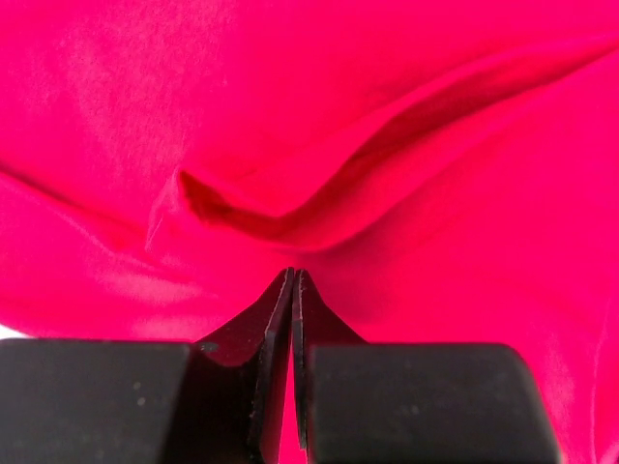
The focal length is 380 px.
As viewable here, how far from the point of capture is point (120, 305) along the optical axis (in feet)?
0.632

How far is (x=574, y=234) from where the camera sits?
12.9 cm

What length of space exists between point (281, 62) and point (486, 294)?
4.49 inches

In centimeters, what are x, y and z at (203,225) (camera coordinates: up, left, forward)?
(0.5, 4.3, 15.2)

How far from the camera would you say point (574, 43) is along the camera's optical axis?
0.108 metres

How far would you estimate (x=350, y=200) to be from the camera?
142mm

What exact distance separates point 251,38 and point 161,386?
0.134 meters

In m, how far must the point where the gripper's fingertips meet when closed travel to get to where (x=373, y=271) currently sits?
0.032

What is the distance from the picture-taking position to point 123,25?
0.147m

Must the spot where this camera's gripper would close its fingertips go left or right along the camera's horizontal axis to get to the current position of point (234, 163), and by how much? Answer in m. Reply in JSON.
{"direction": "left", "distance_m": 0.024}

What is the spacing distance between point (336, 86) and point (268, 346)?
97mm

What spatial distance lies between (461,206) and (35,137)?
0.635 feet

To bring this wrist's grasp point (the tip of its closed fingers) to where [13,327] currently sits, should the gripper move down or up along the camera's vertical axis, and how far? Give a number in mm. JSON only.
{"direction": "down", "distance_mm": 36}

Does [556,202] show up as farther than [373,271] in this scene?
No

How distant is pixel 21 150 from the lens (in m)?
0.183

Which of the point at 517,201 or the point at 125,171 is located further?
the point at 125,171

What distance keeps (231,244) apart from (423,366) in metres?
0.133

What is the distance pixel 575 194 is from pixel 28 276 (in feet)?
0.834

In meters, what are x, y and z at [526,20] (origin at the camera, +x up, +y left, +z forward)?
(0.065, -0.065, 0.112)

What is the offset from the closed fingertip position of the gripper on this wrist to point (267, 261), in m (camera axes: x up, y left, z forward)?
(0.007, 0.011, 0.009)

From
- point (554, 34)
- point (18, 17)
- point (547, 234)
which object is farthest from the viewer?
point (18, 17)

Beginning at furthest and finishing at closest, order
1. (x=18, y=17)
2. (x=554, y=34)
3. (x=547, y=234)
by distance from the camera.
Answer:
(x=18, y=17) > (x=547, y=234) > (x=554, y=34)

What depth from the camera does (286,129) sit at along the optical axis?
0.143 m

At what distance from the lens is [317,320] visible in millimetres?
93

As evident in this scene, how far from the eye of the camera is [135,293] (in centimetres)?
18.6

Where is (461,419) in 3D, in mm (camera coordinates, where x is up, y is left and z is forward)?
(-14, -12, 29)
